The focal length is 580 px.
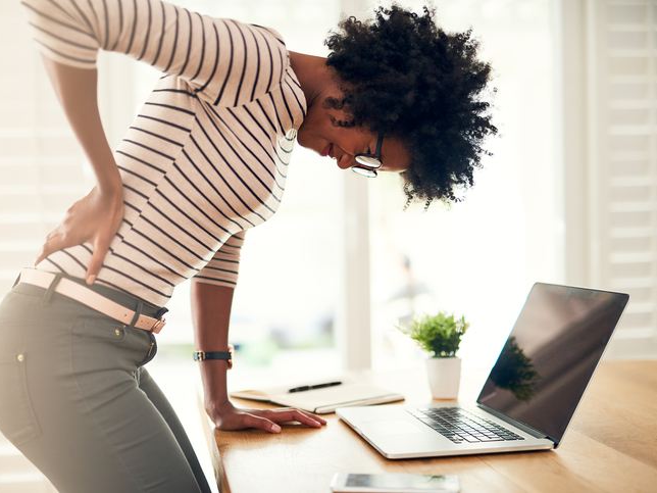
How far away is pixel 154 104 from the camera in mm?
845

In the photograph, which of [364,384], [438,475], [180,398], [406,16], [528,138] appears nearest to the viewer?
[438,475]

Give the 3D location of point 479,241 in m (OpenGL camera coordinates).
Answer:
(0.72, 0.02, -2.79)

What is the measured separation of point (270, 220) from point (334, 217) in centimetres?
83

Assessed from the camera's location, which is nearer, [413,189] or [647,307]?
[413,189]

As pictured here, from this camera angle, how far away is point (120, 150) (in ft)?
2.81

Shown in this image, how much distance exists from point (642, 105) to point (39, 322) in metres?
2.40

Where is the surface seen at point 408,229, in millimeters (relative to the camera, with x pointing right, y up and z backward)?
(384, 83, -2804)

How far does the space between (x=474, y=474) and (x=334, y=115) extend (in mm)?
610

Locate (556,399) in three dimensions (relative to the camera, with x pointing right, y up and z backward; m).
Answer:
(0.35, -0.24, -0.91)

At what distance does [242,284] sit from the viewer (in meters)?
3.67

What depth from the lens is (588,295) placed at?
0.97m

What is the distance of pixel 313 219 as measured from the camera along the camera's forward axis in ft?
11.4

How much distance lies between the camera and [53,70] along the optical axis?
72 centimetres

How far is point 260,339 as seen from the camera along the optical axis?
444 centimetres

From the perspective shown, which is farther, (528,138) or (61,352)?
(528,138)

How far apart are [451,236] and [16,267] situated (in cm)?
184

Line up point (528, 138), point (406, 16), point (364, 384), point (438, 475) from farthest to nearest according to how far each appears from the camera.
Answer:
point (528, 138), point (364, 384), point (406, 16), point (438, 475)

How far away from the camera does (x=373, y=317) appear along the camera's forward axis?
2284mm

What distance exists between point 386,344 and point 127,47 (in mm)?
3126

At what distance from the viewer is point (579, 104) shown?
2407mm

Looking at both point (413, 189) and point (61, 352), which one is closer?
point (61, 352)

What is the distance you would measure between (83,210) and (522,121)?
8.45ft
